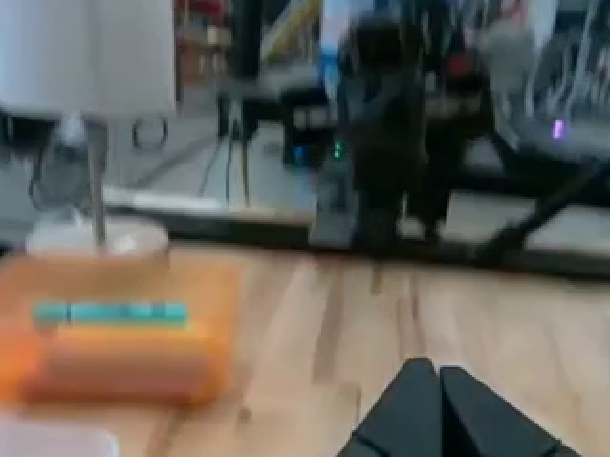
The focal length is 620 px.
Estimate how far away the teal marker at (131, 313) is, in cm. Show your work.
True size ≈ 12.2 cm
Edges: (33, 313), (186, 313)
Apparent size = 186 − 33 = 153 px
Depth = focal length × true size ÷ apparent size = 620 × 12.2 ÷ 153 = 49.4 cm
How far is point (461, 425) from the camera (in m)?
0.084
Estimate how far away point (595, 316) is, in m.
0.668
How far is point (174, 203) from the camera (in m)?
0.831
